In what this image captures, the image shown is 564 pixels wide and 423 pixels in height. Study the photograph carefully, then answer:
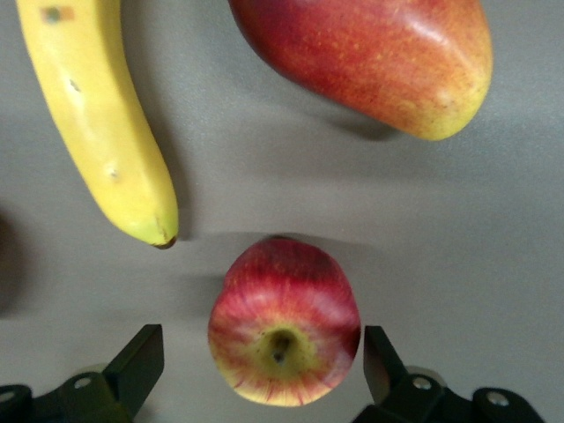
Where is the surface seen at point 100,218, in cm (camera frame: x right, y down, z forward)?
(-10.5, 0.2, 19.3)

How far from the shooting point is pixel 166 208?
0.165 m

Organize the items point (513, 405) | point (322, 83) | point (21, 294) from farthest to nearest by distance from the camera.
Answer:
point (21, 294) > point (322, 83) > point (513, 405)

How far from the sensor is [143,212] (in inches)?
6.30

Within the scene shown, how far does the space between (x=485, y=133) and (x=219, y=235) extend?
0.152 metres

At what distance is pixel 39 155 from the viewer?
0.185m

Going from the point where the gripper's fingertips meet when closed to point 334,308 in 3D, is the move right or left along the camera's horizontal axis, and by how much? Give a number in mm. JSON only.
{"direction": "right", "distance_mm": 30}

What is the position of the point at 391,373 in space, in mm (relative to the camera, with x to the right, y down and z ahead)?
(36, 54, 115)

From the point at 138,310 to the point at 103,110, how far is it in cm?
12.0

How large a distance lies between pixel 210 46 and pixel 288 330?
0.140m

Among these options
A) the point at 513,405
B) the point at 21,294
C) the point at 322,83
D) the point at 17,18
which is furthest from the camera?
the point at 21,294

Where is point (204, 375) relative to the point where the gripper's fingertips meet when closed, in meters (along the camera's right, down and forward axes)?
(-0.041, 0.040, 0.052)

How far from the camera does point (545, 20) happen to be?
163 millimetres

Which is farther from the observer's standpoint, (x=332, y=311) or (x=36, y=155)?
(x=36, y=155)

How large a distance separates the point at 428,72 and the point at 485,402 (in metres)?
0.109

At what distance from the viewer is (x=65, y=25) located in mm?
135

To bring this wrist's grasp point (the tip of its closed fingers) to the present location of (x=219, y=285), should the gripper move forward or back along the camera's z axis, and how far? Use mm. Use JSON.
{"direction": "forward", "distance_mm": 37}

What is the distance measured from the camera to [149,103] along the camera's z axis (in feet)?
0.581

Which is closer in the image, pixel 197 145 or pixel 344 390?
pixel 197 145

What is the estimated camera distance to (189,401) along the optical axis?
0.221m

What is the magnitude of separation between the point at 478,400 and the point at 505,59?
15.8cm

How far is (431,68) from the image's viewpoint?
12.4 cm

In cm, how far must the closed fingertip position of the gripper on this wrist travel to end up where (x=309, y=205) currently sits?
7.5

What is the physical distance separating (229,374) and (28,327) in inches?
6.04

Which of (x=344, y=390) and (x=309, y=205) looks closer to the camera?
(x=309, y=205)

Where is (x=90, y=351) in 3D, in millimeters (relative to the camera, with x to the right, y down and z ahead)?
(-123, 86, 214)

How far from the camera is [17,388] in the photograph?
101 millimetres
